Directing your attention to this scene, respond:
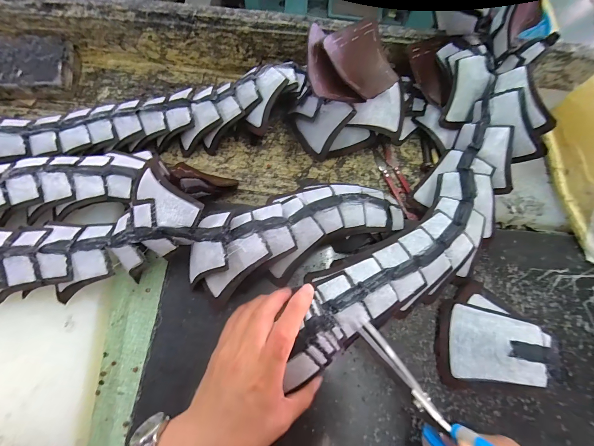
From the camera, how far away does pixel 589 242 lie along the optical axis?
315 millimetres

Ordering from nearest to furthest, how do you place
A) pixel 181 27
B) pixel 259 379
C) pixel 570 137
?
pixel 259 379 < pixel 570 137 < pixel 181 27

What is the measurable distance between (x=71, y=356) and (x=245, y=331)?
0.18 metres

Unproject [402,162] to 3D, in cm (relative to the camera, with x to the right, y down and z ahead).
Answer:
(14.0, -8.0, 38.7)

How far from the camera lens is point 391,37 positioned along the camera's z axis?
0.37 m

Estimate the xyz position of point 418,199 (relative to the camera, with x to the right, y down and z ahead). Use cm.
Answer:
(14.3, -2.7, 34.4)

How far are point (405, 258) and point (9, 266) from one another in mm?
362

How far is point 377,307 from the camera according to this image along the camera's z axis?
0.27 metres

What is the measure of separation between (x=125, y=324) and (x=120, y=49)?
366mm

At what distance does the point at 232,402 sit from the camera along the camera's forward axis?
20.9 cm

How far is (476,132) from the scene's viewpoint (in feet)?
1.04

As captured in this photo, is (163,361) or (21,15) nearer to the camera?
(163,361)

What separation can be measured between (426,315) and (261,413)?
0.608ft

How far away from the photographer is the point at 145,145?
0.37 metres

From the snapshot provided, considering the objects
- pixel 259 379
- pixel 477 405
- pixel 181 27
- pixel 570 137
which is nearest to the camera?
pixel 259 379

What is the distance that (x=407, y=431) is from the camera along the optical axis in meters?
0.26

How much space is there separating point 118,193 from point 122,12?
236 mm

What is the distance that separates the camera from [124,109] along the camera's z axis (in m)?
0.35

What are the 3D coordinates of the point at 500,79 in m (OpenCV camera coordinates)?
(0.219, -0.154, 0.314)

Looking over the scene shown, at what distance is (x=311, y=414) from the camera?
10.47 inches

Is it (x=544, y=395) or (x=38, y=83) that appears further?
(x=38, y=83)

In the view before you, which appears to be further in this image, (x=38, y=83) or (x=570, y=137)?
(x=38, y=83)

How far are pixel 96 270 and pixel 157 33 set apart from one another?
1.023 ft
